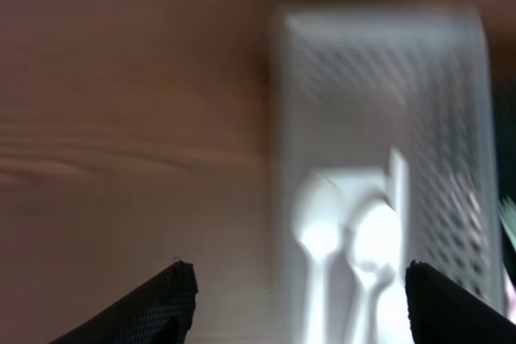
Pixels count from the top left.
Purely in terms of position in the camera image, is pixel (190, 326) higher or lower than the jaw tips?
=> Lower.
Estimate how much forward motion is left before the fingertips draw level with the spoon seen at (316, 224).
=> 163 mm.
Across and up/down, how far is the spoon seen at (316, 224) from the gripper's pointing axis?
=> 17 mm right / 102 mm down.
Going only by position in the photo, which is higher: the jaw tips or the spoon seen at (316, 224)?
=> The spoon seen at (316, 224).
